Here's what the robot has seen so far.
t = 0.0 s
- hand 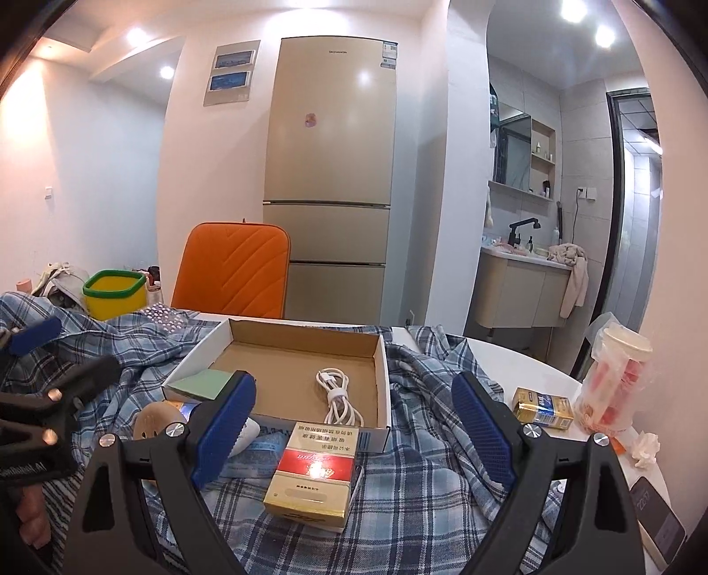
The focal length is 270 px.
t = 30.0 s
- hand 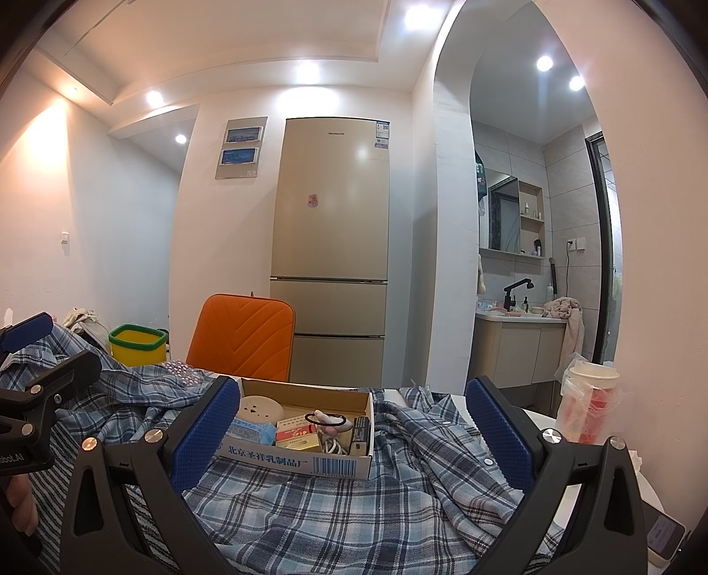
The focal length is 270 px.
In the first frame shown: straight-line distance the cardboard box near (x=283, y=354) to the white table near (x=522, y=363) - 410mm
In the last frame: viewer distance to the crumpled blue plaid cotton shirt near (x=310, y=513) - 207mm
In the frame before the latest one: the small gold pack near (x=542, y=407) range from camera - 261mm
